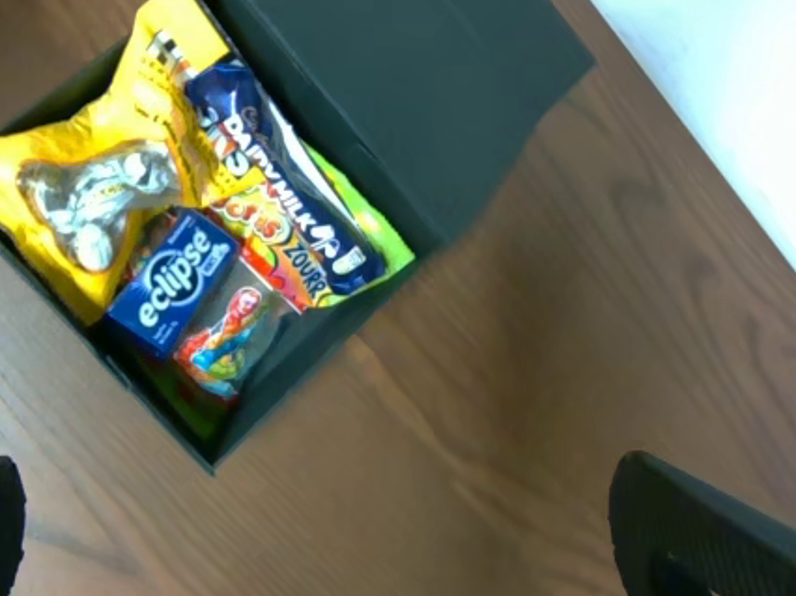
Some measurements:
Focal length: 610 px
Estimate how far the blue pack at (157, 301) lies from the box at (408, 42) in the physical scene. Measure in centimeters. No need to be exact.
It comes to 23 centimeters.

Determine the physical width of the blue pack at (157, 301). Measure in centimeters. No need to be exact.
I'd put it at 4 centimeters.

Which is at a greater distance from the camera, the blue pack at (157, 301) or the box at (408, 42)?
Probably the box.

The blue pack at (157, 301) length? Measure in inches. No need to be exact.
Estimated 3 inches.

